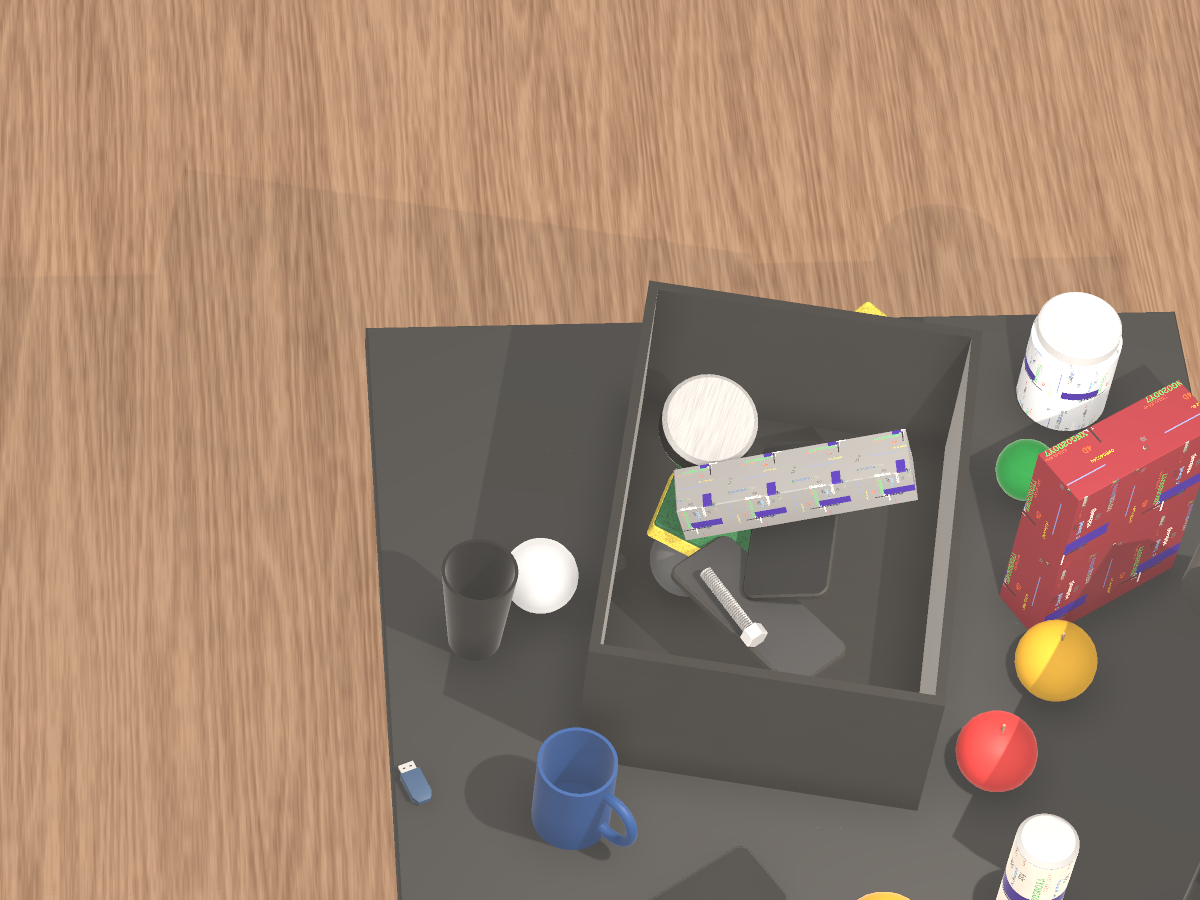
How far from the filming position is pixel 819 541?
346.8cm

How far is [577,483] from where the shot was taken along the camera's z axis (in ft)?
11.971

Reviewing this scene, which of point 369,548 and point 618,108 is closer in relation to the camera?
point 369,548

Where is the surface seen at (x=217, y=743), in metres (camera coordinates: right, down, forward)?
(-0.398, 0.306, 4.177)

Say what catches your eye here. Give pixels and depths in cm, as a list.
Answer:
- box (1106, 509): 345.4 cm

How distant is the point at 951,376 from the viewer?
11.854ft

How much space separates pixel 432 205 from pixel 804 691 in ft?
4.635

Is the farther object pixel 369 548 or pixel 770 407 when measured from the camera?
pixel 369 548

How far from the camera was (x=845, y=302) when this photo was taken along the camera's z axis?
4.582 meters

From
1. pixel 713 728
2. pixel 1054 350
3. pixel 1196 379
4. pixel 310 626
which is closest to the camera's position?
pixel 713 728

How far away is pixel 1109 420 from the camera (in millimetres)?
3458

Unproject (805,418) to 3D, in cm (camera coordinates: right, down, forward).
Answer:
(18.9, -2.9, 369.2)

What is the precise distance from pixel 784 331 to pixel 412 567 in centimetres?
39.4

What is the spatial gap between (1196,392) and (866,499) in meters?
1.177

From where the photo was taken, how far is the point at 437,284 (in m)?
4.554

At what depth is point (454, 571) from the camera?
3.488m

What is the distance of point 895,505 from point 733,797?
0.350 metres

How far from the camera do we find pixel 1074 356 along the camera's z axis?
3.632 meters
